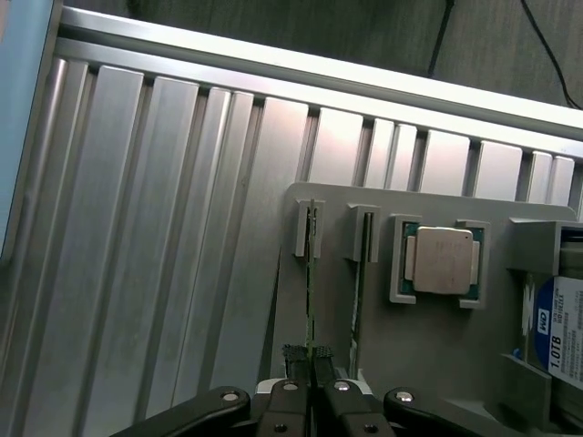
Operator: how much further back is the point at (344, 34) compared to the point at (543, 413)
Report lengths in centimeters. Number only.
Robot: 92.5
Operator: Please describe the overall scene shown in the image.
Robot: A black gripper extends from the bottom of the view towards a grey fixture resting on a ribbed, silver metal surface. The fixture holds thin upright boards in slots, a square processor with a metal lid, and a drive with a blue and white label at the right edge. A dark floor with black cables is visible beyond the metal surface.
Operator: Any idea how far the grey plastic holder at (428, 364) is from the point at (414, 294)? Report lengths in centimeters. Number only.
Robot: 5.2
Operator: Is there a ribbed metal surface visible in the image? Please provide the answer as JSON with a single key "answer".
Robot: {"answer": "yes"}
Operator: farther from camera: the point at (414, 294) or the point at (567, 59)?
Robot: point at (567, 59)
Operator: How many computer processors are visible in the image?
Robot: There is one computer processor visible in the image.
Operator: What's the distance from my viewpoint to the grey plastic holder at (428, 364)? Report lengths in centimeters. Number only.
Robot: 24.6
